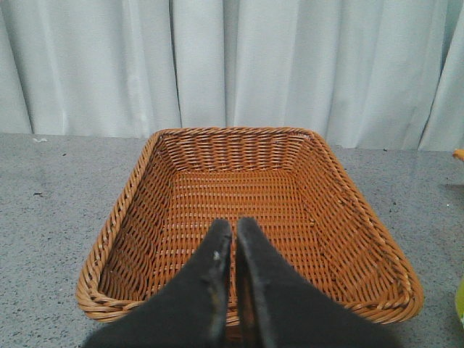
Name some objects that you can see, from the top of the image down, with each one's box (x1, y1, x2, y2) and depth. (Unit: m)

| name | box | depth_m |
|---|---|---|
| white curtain | [0, 0, 464, 150] | 0.612 |
| brown wicker basket | [76, 128, 423, 323] | 0.497 |

